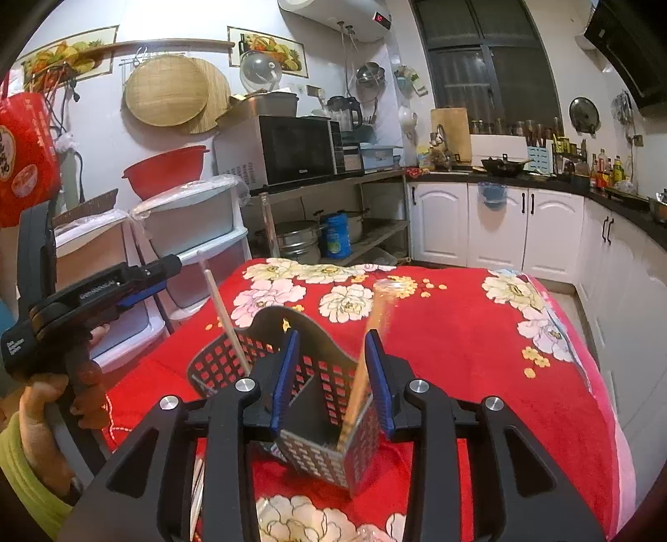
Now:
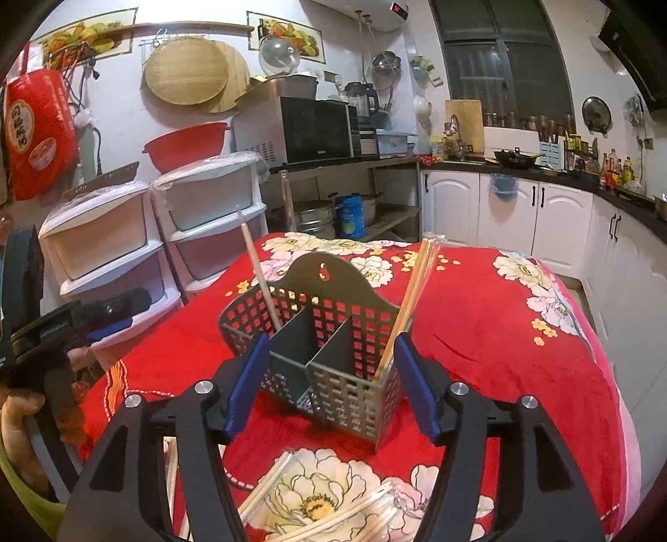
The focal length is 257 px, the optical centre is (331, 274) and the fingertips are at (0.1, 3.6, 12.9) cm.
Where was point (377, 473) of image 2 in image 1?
[352, 520]
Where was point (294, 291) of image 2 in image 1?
[260, 341]
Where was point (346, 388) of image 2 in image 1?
[311, 451]
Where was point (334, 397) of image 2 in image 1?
[301, 454]
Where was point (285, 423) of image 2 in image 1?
[262, 468]
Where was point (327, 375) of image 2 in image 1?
[290, 438]
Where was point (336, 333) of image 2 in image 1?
[306, 385]
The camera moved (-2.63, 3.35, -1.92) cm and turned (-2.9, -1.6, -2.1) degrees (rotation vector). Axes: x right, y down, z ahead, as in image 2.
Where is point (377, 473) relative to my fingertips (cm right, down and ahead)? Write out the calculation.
Match in image 1: (352, 520)
Lens distortion: too large to triangulate
Estimated depth ~ 17.6 cm
Right of the camera ~ 4.2 cm
Down from the camera ~ 17.9 cm
From the fingertips = (right, down, depth) - fingertips = (4.2, 17.9, 17.6) - (0.1, 3.6, 12.9) = (4.1, 14.3, 4.7) cm
Would closing now pinch that exact spot? no
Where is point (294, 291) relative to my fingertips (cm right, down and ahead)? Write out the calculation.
Match in image 1: (260, 341)
Lens distortion: too large to triangulate
Estimated depth ~ 26.6 cm
Right of the camera = (x - centre x) * depth / focal length = (294 - 331) * 26.6 / 257 = -3.8 cm
Down from the camera = (y - centre y) * depth / focal length = (291 - 274) * 26.6 / 257 = 1.8 cm
From the fingertips = (right, down, depth) - fingertips = (-3.8, 1.8, 26.6) - (0.1, 3.6, 12.9) = (-3.9, -1.8, 13.7) cm
Would closing now pinch that exact spot? no
